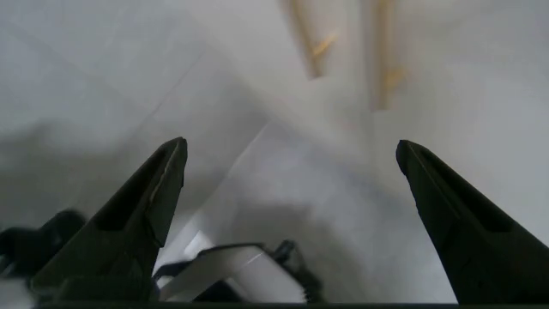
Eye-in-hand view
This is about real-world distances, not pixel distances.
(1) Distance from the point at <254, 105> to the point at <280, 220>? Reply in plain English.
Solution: The distance from the point at <280, 220> to the point at <254, 105> is 0.367 meters.
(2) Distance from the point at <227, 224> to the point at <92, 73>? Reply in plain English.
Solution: The distance from the point at <92, 73> to the point at <227, 224> is 0.620 meters.
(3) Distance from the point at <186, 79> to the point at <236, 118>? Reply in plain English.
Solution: The distance from the point at <236, 118> to the point at <186, 79> is 0.217 meters.
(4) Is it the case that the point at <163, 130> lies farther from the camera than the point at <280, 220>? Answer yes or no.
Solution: no
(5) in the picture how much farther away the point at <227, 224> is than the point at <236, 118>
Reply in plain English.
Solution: The extra depth of the point at <227, 224> over the point at <236, 118> is 0.131 meters.
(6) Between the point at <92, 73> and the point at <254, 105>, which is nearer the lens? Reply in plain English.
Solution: Between the point at <254, 105> and the point at <92, 73>, the one closer to the camera is the point at <92, 73>.
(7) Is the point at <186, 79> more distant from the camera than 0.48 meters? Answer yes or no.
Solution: yes
